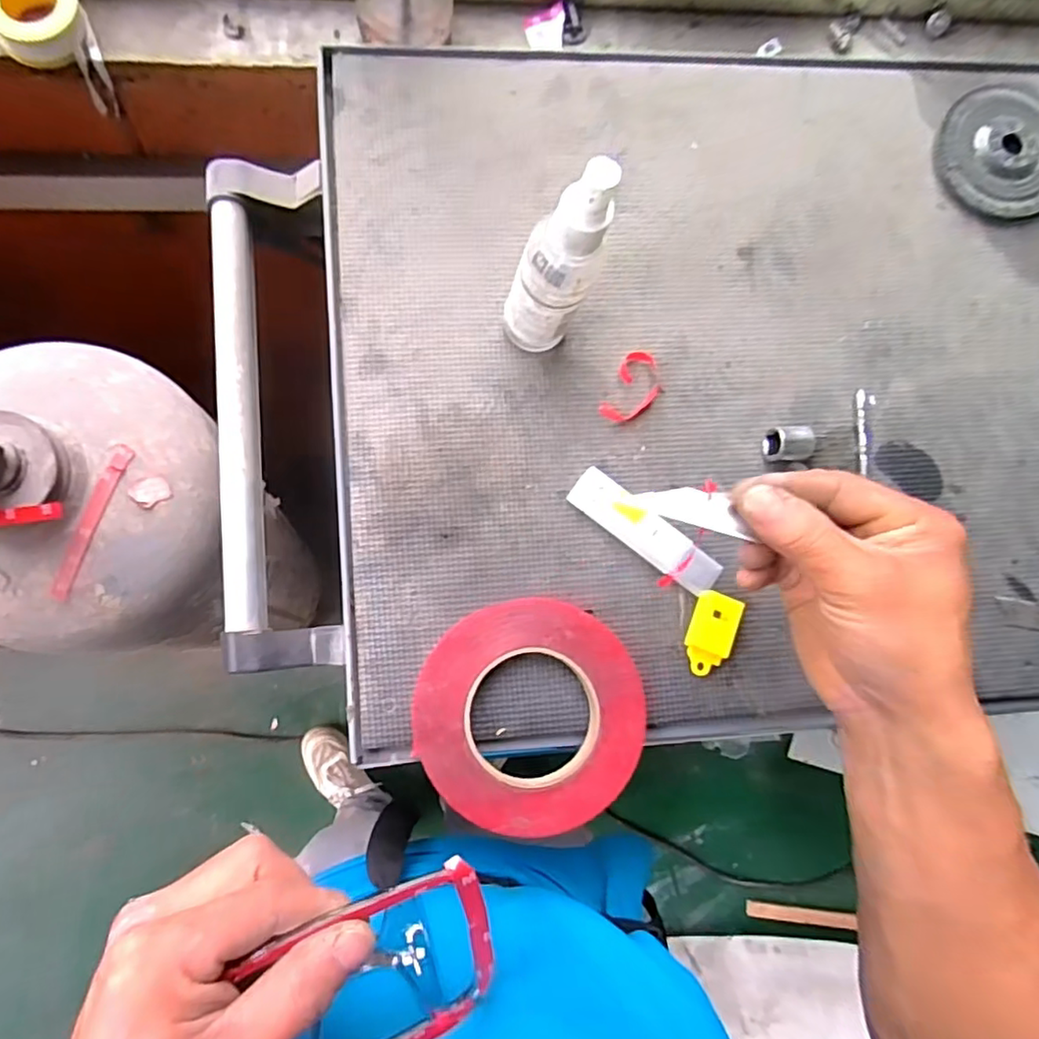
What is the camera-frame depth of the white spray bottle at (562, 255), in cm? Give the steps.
Edges: (610, 157), (518, 348)
True size parallel to the image plane ≈ 11.5 cm
Size in the image = √((610 − 518)² + (348 − 157)²) = 212 px
Focal length ≈ 620 px
Distance from the camera = focal length × true size ÷ size in the image = 620 × 11.5 ÷ 212 = 33.6 cm
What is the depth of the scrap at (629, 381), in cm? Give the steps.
Edges: (652, 353), (616, 425)
True size parallel to the image plane ≈ 5.2 cm
Size in the image = √((652 − 616)² + (425 − 353)²) = 80 px
Distance from the camera = focal length × true size ÷ size in the image = 620 × 5.2 ÷ 80 = 40.3 cm
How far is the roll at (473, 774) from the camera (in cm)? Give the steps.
Edges: (533, 596), (533, 842)
True size parallel to the image plane ≈ 14.7 cm
Size in the image = 842 − 596 = 246 px
Distance from the camera = focal length × true size ÷ size in the image = 620 × 14.7 ÷ 246 = 37.0 cm
